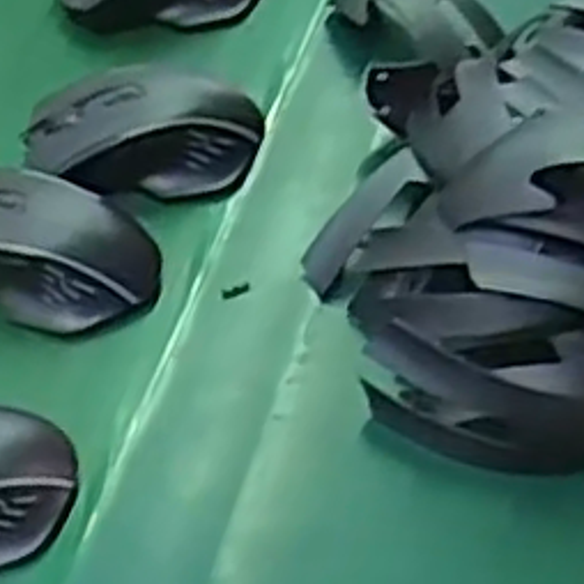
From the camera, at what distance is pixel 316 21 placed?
2.367 feet

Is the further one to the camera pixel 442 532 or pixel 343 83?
pixel 343 83

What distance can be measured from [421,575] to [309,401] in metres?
0.09

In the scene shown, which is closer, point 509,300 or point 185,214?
point 509,300

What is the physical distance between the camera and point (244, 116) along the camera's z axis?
65.6 cm

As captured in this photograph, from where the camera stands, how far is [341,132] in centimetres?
66.5

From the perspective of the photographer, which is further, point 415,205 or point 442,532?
point 415,205

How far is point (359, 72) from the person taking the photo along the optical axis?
2.194ft

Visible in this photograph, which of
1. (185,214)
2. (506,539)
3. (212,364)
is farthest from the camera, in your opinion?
(185,214)

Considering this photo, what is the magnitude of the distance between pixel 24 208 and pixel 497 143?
0.691 ft

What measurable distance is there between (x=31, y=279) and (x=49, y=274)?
10 millimetres

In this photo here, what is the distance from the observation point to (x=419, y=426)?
529 millimetres

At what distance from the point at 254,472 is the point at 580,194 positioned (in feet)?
0.58

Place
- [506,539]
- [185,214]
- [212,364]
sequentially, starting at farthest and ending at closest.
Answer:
[185,214]
[212,364]
[506,539]

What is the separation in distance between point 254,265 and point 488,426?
140 mm

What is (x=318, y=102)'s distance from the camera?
2.182 feet

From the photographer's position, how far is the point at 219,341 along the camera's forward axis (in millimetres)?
571

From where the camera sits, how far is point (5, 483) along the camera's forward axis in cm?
49.0

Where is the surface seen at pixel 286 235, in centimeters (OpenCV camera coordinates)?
(-0.3, -2.6, 61.7)

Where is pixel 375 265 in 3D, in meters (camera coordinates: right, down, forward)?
(0.037, -0.011, 0.575)

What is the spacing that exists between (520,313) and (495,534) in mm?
90

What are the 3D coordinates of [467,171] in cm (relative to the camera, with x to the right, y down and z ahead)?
(7.4, -5.0, 56.2)

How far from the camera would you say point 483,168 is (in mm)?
555
